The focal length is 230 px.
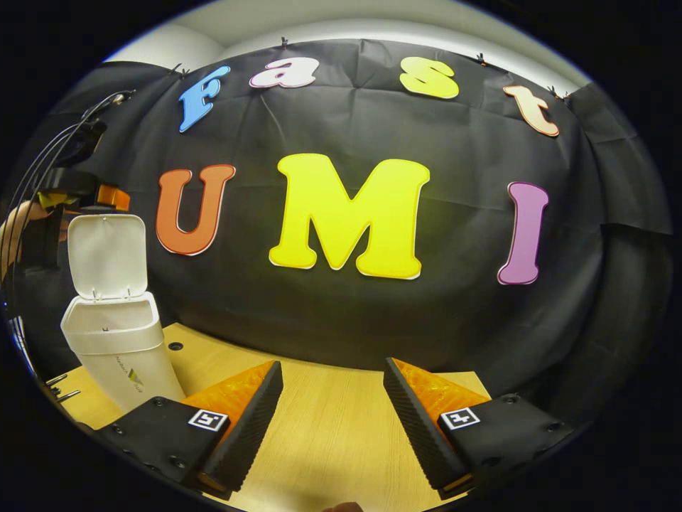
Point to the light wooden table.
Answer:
(325, 441)

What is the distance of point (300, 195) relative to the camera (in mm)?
563

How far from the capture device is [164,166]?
645 millimetres

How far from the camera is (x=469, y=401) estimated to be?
7.6cm

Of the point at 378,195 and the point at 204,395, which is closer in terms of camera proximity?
the point at 204,395

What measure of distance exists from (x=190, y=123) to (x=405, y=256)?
1.013 meters

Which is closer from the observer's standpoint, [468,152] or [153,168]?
[468,152]

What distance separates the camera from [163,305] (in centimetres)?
68.5

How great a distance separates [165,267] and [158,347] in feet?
1.720

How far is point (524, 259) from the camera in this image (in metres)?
0.482

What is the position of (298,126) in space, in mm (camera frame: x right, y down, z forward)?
(-120, -435, 559)

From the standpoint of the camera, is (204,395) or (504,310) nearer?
(204,395)

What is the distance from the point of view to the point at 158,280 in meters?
0.669

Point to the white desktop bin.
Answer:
[115, 342]

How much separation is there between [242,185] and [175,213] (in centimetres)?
30.8

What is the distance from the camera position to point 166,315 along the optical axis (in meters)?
0.694

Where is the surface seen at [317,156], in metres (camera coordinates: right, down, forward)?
(-0.060, -0.301, 0.552)

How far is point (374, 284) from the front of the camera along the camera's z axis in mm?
556

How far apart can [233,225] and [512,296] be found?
843 millimetres
